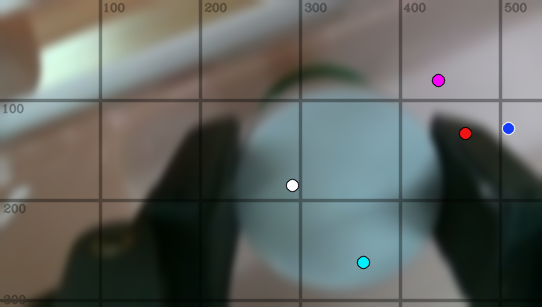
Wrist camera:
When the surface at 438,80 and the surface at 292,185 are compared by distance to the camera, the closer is the surface at 292,185.
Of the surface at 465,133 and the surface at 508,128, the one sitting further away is the surface at 508,128.
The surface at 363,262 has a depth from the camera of 9.5cm.
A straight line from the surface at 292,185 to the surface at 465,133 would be 3.5cm long.
